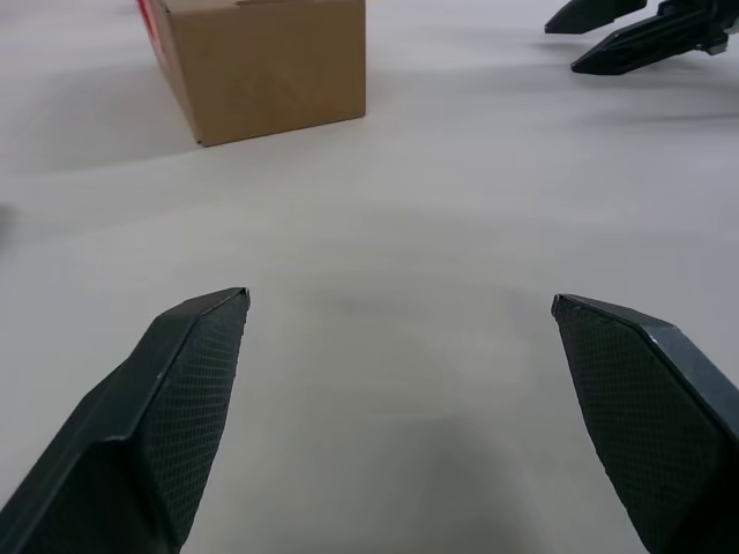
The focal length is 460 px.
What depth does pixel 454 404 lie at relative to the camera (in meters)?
0.113

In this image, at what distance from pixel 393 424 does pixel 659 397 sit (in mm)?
61

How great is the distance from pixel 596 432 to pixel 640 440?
0.042 feet

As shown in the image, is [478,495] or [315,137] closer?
[478,495]

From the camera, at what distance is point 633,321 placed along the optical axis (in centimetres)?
7.4

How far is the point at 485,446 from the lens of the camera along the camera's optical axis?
0.340 feet

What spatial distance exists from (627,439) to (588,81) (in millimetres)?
282

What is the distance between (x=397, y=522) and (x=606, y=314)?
59 mm

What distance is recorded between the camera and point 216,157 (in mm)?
226

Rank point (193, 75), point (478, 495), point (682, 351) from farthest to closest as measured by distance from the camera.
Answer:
point (193, 75) → point (478, 495) → point (682, 351)

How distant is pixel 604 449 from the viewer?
79 millimetres

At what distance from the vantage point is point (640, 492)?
69mm

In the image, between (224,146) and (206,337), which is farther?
(224,146)

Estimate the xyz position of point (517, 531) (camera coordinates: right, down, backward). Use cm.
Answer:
(3.0, 5.2, -9.0)

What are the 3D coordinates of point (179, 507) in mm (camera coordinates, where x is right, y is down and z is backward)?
(-28, 34, -66)

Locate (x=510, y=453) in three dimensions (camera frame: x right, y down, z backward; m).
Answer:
(0.032, 0.040, -0.101)

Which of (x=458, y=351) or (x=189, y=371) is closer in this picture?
(x=189, y=371)

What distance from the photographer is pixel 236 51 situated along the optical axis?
0.209 m

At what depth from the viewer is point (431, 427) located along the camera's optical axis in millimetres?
109

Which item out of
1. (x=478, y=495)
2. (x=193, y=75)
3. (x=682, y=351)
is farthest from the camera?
(x=193, y=75)

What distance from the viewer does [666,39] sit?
279 millimetres

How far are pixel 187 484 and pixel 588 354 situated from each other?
74 millimetres

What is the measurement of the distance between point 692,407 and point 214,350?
0.074 metres
